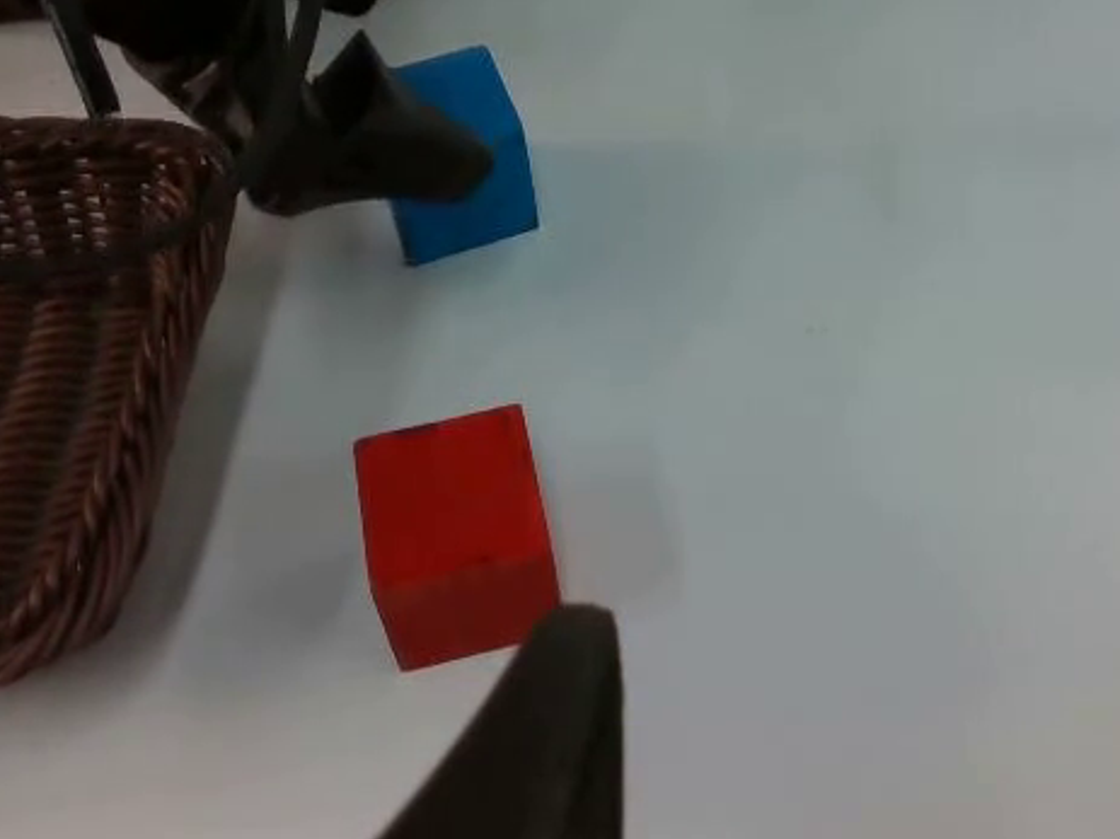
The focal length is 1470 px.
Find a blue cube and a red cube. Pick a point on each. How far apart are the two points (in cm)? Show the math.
Blue cube: at (458, 80), depth: about 50.2 cm
Red cube: at (458, 550), depth: about 38.7 cm
Difference in the image plane: about 14.2 cm
Depth difference = 50.2 - 38.7 = 11.5 cm
Total distance = sqrt(difference in the image plane^2 + depth difference^2) = sqrt(14.2^2 + 11.5^2) = 18.3 cm
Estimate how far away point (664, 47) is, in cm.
58.8
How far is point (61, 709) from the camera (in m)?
0.415
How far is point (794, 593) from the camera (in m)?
0.429
